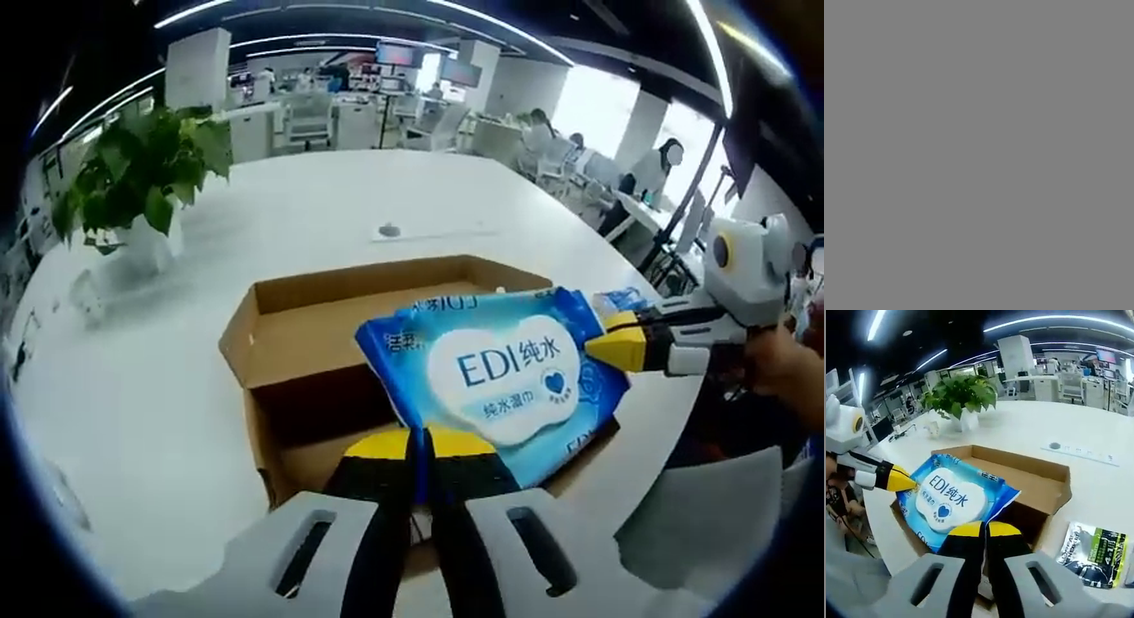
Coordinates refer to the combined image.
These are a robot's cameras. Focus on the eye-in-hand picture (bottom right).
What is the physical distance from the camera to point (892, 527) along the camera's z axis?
308 mm

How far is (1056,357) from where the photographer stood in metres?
3.727

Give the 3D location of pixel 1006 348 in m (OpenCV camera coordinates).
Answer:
(0.986, -4.509, 3.826)

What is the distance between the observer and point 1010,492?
0.410ft

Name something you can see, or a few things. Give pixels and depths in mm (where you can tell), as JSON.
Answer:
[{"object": "black-and-green pack", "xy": [1094, 554]}, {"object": "box", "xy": [1035, 479], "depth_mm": 299}]

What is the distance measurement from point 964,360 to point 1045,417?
6.035 m

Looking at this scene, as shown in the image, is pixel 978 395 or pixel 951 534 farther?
pixel 978 395

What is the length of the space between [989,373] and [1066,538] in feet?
20.345

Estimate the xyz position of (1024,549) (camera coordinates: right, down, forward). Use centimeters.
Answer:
(2.6, 5.1, 6.6)

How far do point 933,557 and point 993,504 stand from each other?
3.30 inches

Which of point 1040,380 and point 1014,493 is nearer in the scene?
point 1014,493

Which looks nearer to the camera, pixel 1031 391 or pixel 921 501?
pixel 921 501

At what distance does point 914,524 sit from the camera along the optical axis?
147mm

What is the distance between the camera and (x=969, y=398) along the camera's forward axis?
0.563 m

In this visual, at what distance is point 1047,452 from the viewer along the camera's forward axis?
1.306 ft

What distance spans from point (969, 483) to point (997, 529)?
7.2cm

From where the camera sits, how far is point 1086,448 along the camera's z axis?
1.172 ft

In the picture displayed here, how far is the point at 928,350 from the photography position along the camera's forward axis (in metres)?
3.516
